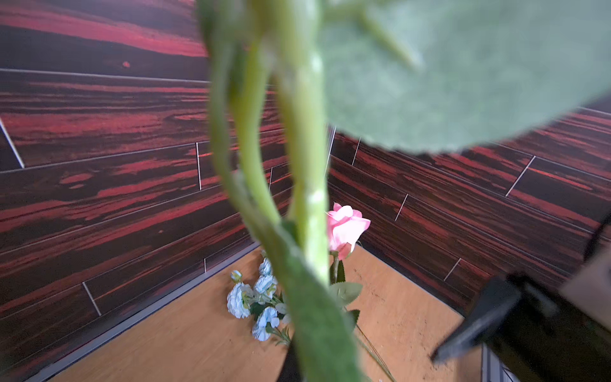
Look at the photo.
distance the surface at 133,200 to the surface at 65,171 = 99 mm
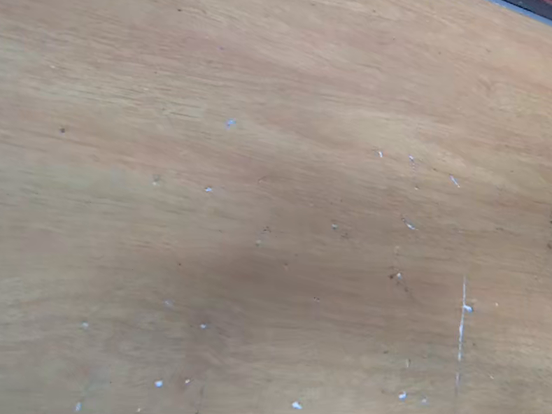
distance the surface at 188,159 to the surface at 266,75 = 74 mm
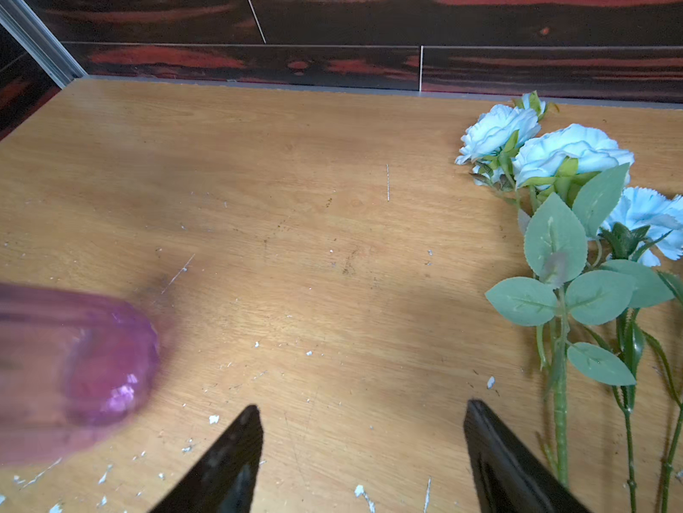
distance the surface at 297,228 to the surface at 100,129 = 392 mm
